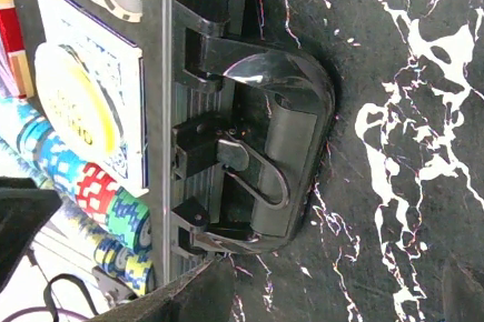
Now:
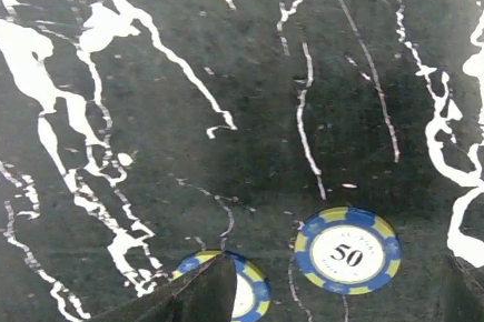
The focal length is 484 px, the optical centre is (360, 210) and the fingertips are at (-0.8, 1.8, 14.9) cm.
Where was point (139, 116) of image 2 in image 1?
[442, 224]
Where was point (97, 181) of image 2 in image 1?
[400, 253]
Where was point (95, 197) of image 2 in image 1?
[395, 262]
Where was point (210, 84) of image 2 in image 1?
out of view
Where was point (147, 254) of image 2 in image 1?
[417, 308]
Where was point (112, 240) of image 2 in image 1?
[397, 291]
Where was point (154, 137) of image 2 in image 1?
[447, 239]
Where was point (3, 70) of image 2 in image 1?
[367, 176]
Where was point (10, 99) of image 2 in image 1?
[364, 191]
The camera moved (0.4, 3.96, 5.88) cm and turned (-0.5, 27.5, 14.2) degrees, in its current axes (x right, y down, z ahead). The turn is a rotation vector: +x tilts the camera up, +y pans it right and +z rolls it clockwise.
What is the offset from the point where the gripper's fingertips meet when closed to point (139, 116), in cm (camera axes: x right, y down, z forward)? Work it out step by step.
In image 1: (442, 224)
Lens distortion: small
Without the rotation = (442, 224) rotated by (0.5, -27.5, -14.2) degrees = (207, 229)
Disparity in y = 229 - 116 = 113 px
Pixels from centre = 229 - 210 = 19 px
Depth = (focal length * move down - pixels from centre * move ahead) / disparity = (484 * 3.96 - 19 * 5.88) / 113 = (1916.64 - 111.72) / 113 = 1804.92 / 113 = 16.0 cm
Right of the camera = (x - centre x) * depth / focal length = (139 - 360) * 16.0 / 484 = -7.3 cm
Down from the camera = (y - centre y) * depth / focal length = (116 - 210) * 16.0 / 484 = -3.1 cm
From the fingertips = (right, down, depth) - fingertips = (-7.3, -3.1, 16.0) - (-0.8, 1.8, 14.9) = (-6.5, -4.9, 1.1) cm
If I closed now, would that point be between the fingertips? no
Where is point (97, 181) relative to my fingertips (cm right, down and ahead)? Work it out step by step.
In image 1: (400, 253)
Lens distortion: small
Without the rotation = (400, 253) rotated by (0.5, -27.5, -14.2) degrees = (170, 270)
Disparity in y = 270 - 181 = 89 px
Pixels from centre = 270 - 210 = 60 px
Depth = (focal length * move down - pixels from centre * move ahead) / disparity = (484 * 3.96 - 60 * 5.88) / 89 = (1916.64 - 352.8) / 89 = 1563.84 / 89 = 17.6 cm
Right of the camera = (x - centre x) * depth / focal length = (97 - 360) * 17.6 / 484 = -9.6 cm
Down from the camera = (y - centre y) * depth / focal length = (181 - 210) * 17.6 / 484 = -1.1 cm
From the fingertips = (right, down, depth) - fingertips = (-9.6, -1.1, 17.6) - (-0.8, 1.8, 14.9) = (-8.8, -2.9, 2.7) cm
If I closed now, would that point be between the fingertips? no
